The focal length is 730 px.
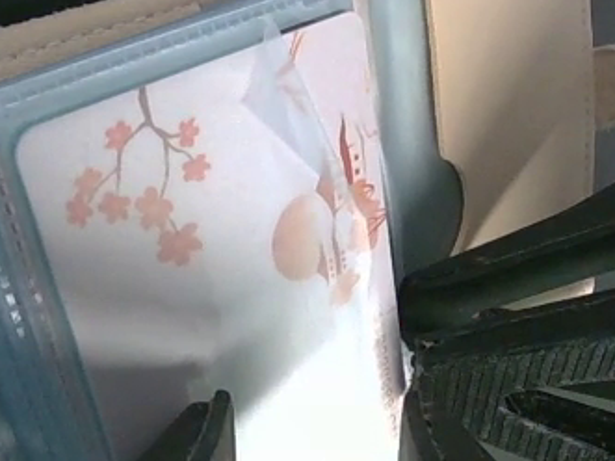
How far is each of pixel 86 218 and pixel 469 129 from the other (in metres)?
0.08

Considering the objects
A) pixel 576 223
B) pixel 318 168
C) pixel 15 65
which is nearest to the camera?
pixel 15 65

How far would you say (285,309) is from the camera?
109 mm

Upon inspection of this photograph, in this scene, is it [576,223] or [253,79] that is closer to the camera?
[253,79]

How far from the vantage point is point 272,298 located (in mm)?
106

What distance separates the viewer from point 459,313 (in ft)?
0.45

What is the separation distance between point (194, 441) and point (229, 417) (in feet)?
0.05

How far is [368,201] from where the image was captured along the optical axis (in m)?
0.12

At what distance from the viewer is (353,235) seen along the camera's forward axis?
117 millimetres

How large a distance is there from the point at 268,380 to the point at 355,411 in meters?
0.02

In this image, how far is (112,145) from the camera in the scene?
0.282ft

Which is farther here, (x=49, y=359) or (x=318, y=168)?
(x=318, y=168)

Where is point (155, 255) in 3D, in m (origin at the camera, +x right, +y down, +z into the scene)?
(-0.019, 0.003, 0.092)

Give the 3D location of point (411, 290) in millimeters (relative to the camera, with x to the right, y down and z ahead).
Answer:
(19, 11, 135)

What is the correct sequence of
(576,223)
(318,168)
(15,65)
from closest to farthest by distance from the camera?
(15,65), (318,168), (576,223)

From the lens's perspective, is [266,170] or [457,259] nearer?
[266,170]

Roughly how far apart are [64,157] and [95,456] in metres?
0.04

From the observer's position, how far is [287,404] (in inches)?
4.53

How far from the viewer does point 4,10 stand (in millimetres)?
83

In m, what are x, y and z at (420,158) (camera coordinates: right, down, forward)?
(0.021, -0.013, 0.136)

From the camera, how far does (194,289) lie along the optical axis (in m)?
0.10

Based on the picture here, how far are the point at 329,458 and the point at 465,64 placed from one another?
0.246 feet

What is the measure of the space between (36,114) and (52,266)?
0.057 ft
